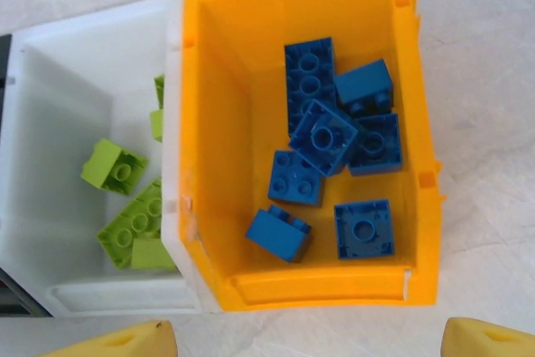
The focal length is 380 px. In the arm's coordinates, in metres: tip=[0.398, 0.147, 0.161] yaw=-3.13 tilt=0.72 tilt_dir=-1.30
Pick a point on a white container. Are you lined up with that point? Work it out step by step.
White container: pixel (57, 110)
Going straight down, the gripper lands at: (359, 306)
Offset right in the image ≈ -0.191 m
Offset up in the image ≈ 0.129 m
Image right, in the arm's axes = (cos(yaw), sin(yaw)) = (cos(-3.13), sin(-3.13)) = (-1.000, -0.012)
Image up, in the arm's axes = (-sin(yaw), cos(yaw)) = (0.012, -1.000)
Move = offset right * image right + offset up * image up = -0.191 * (-1.000, -0.012) + 0.129 * (0.012, -1.000) = (0.193, -0.127) m
Goal = tip + move = (0.398, 0.147) + (0.193, -0.127) = (0.591, 0.020) m
Length of the move = sqrt(0.193^2 + (-0.127)^2) = 0.231 m
Lined up (within 0.02 m)? 0.231 >= 0.02, so no
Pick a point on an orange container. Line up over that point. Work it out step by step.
Orange container: pixel (316, 287)
Going straight down, the gripper lands at: (359, 306)
Offset right in the image ≈ -0.019 m
Offset up in the image ≈ 0.012 m
Image right, in the arm's axes = (cos(yaw), sin(yaw)) = (cos(-3.13), sin(-3.13)) = (-1.000, -0.012)
Image up, in the arm's axes = (-sin(yaw), cos(yaw)) = (0.012, -1.000)
Move = offset right * image right + offset up * image up = -0.019 * (-1.000, -0.012) + 0.012 * (0.012, -1.000) = (0.019, -0.012) m
Goal = tip + move = (0.398, 0.147) + (0.019, -0.012) = (0.417, 0.135) m
Length of the move = sqrt(0.019^2 + (-0.012)^2) = 0.022 m
Already lined up (within 0.02 m)? 0.022 >= 0.02, so no
